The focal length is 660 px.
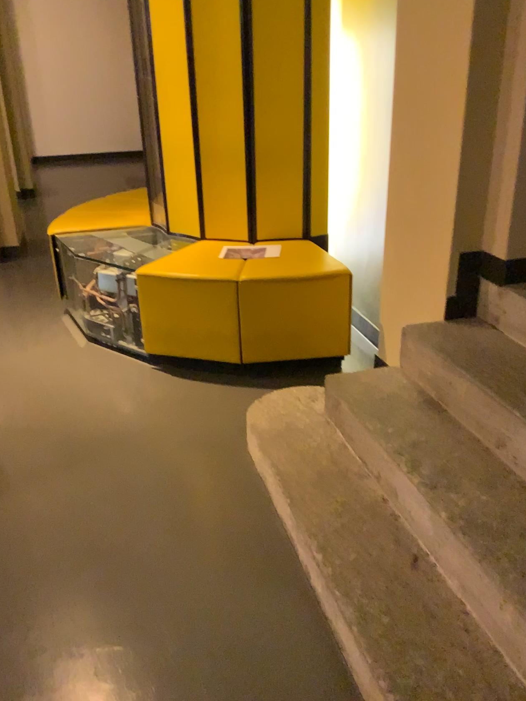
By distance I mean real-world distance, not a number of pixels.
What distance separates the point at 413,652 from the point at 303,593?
0.42m

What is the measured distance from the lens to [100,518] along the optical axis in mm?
2202

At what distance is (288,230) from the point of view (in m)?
3.49

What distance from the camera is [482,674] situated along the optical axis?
56.6 inches

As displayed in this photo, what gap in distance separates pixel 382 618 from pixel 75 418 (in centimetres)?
168

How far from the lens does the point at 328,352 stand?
315 cm

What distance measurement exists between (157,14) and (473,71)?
1746 mm

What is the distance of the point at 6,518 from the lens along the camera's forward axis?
2.21 metres

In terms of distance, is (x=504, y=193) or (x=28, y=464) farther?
(x=28, y=464)

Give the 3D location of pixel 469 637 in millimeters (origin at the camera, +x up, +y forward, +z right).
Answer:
(-662, 1530, 477)

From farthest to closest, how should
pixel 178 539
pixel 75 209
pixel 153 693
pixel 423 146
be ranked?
pixel 75 209 > pixel 423 146 > pixel 178 539 > pixel 153 693

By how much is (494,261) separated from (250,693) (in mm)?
1591

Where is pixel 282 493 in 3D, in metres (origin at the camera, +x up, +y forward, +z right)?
(-0.45, 2.09, 0.06)

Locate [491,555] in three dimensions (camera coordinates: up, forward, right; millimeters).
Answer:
(-480, 1553, 534)

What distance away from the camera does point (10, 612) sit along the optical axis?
1.83 meters

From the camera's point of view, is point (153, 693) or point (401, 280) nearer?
point (153, 693)

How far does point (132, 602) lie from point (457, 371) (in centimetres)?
121

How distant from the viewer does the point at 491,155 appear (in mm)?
2244

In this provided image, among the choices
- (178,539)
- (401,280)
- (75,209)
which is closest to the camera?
(178,539)

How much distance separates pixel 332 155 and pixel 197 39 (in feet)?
2.78

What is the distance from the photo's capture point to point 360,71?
3.14m

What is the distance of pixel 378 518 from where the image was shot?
1935 millimetres

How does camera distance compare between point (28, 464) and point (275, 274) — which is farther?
point (275, 274)
